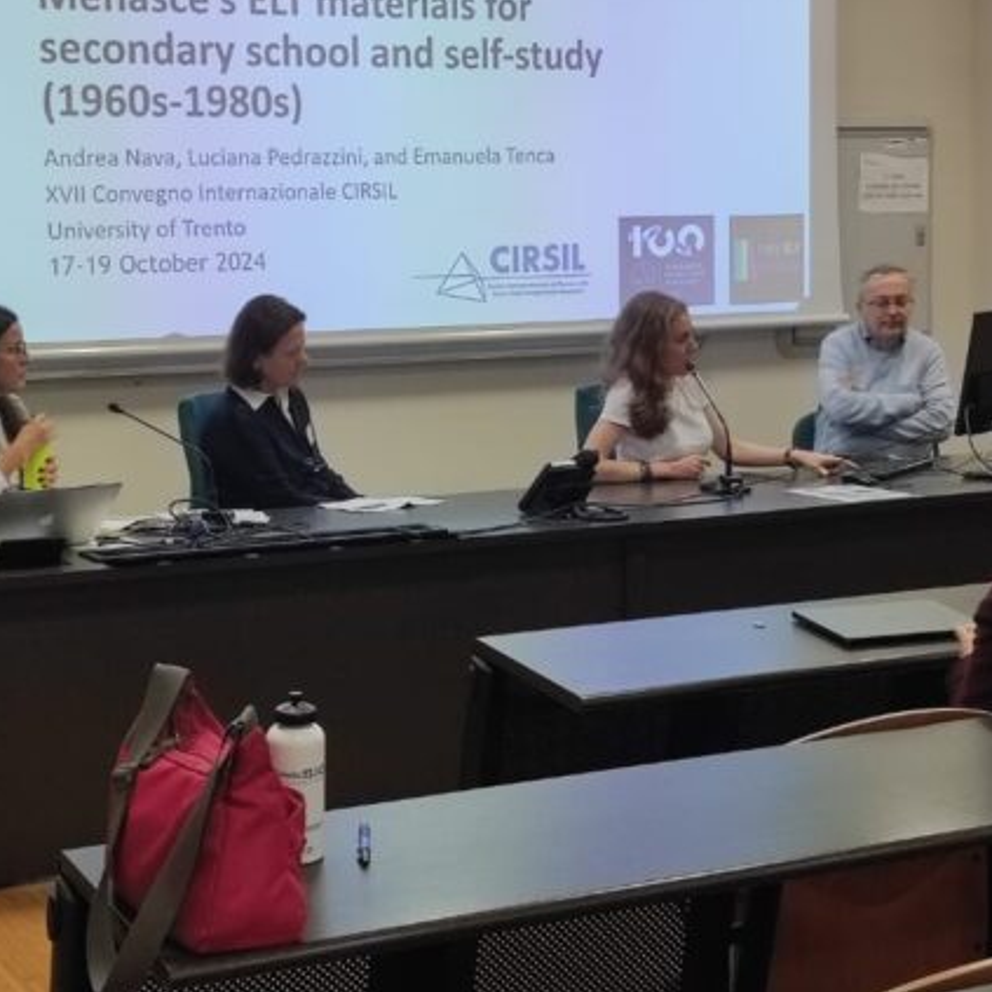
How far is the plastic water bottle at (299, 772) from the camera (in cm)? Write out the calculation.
Opposite edges: (277, 704), (321, 860)
Actual size parallel to the image plane ≈ 17.6 cm
Size in pixels = √((321 − 277)² + (860 − 704)²) = 162 px
Focal length ≈ 2130 px
Depth = focal length × actual size ÷ size in pixels = 2130 × 17.6 ÷ 162 = 231.4 cm
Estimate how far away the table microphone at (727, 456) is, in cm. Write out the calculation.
Opposite edges: (704, 380), (721, 496)
Actual size parallel to the image plane ≈ 29.2 cm
Size in pixels = √((721 − 704)² + (496 − 380)²) = 117 px
Depth = focal length × actual size ÷ size in pixels = 2130 × 29.2 ÷ 117 = 531.6 cm
